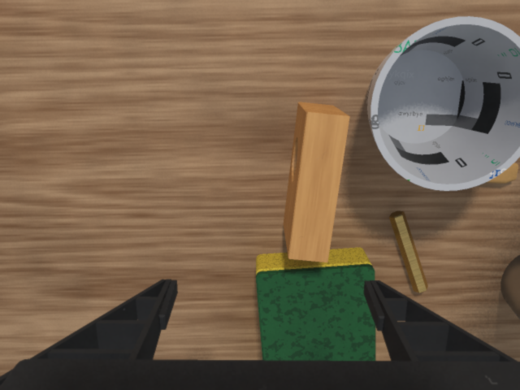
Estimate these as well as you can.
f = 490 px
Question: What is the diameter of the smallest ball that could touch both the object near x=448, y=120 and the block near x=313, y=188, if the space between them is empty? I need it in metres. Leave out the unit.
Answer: 0.009

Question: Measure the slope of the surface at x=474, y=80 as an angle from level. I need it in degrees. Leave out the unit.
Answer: 78

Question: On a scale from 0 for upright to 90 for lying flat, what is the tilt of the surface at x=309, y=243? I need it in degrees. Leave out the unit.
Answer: 90

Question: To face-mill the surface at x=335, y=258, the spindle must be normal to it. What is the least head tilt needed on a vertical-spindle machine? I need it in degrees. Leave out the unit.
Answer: 90

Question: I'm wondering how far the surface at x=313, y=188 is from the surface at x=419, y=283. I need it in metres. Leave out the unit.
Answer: 0.117

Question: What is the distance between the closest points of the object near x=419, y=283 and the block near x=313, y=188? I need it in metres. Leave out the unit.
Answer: 0.044

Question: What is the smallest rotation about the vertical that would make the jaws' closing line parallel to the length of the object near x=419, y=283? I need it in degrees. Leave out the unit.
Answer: 69

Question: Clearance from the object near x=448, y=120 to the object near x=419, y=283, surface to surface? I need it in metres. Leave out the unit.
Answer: 0.040

